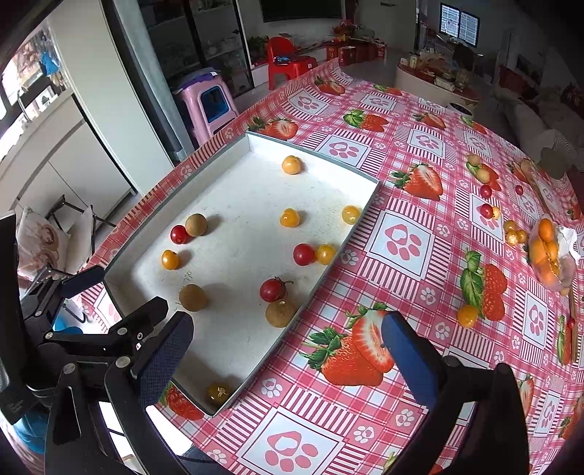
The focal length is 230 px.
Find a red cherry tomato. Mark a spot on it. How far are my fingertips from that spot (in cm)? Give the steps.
Where the fingertips would meet: at (288, 311), depth ≈ 12.9 cm
Red cherry tomato: at (303, 254), depth ≈ 21.7 cm
Forward = object depth − fingertip depth = 21.7 − 12.9 = 8.8 cm
Right of the fingertips ≈ 1.5 cm
Down from the fingertips ≈ -3.1 cm
Total distance = √(forward² + right² + down²) = √(8.8² + 1.5² + (-3.1)²) = 9.4 cm
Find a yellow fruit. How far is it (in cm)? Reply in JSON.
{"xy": [467, 315], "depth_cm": 16.3}
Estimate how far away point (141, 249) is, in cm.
24.6
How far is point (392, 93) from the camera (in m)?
0.433
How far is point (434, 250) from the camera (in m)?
0.220
